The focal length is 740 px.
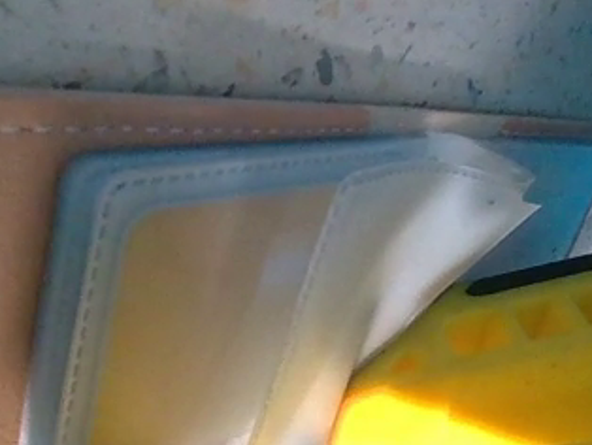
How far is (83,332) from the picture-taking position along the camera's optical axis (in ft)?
0.250

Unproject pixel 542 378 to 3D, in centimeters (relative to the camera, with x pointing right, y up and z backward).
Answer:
(4.2, -2.7, -12.6)

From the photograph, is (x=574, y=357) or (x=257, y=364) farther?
(x=574, y=357)

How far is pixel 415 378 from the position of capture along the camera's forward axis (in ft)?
0.413

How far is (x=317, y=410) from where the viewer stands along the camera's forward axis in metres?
0.120

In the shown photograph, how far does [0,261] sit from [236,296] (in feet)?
0.102

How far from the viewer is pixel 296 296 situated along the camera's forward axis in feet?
0.333

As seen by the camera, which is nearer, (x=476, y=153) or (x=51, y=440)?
(x=51, y=440)

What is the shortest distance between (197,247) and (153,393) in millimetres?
19

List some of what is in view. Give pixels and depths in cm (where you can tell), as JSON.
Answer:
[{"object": "clear sleeve", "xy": [406, 240]}, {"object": "yellow-tan credit card", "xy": [180, 317], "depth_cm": 8.6}]

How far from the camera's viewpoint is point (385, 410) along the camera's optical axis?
0.415 ft

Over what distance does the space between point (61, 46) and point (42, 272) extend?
0.023 metres

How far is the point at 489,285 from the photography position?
5.62 inches

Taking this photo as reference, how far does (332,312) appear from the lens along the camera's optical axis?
0.361ft

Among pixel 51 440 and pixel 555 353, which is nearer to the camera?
pixel 51 440

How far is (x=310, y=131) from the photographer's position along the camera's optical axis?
0.096m

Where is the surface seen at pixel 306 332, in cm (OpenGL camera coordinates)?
(0.1, -1.6, -10.7)

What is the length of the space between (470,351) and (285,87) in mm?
67
